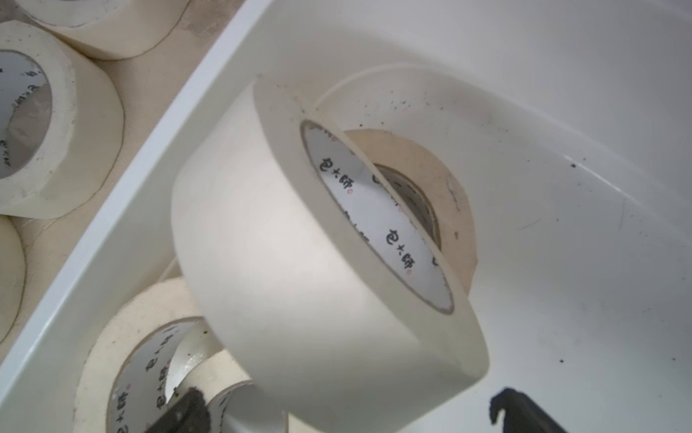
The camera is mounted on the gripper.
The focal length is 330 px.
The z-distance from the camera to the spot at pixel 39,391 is 14.9 centimetres.
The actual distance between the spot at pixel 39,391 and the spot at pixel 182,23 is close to 23.3 centimetres.
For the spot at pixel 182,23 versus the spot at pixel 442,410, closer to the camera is the spot at pixel 442,410.
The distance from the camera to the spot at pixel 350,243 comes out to 7.8 centimetres.
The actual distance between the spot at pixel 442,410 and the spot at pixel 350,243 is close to 16.6 centimetres.
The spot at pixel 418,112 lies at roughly 21.9 centimetres from the camera.
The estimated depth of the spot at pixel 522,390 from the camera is 19.1 centimetres.
